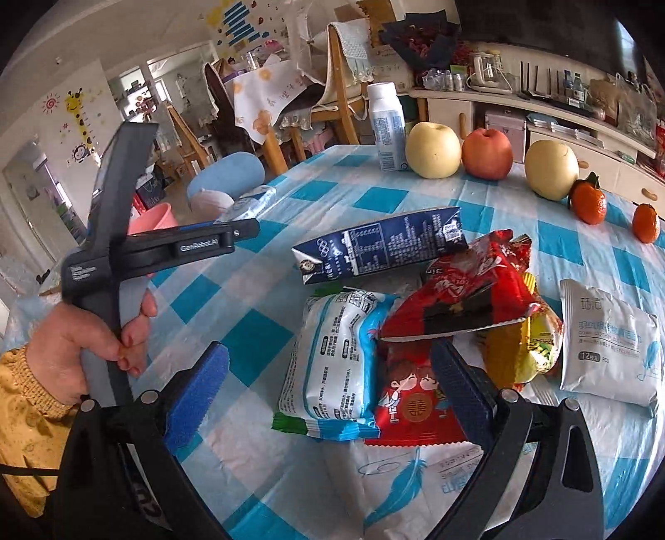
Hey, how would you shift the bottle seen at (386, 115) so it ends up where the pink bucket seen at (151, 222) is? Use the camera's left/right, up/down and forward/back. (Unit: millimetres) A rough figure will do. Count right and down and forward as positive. (-443, +111, +131)
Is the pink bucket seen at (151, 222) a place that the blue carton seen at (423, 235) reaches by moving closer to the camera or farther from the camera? farther
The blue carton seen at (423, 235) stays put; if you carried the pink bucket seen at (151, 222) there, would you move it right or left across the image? right
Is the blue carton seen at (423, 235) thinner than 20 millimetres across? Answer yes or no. no
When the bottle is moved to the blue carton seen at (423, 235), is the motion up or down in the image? down
